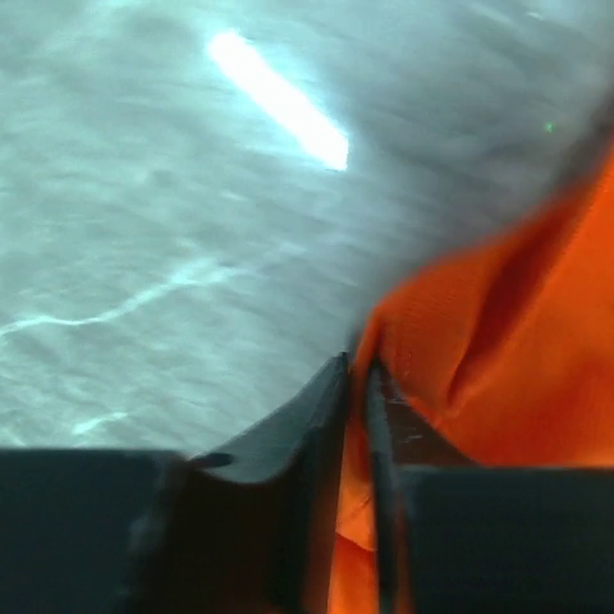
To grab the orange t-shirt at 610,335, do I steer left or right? Right.
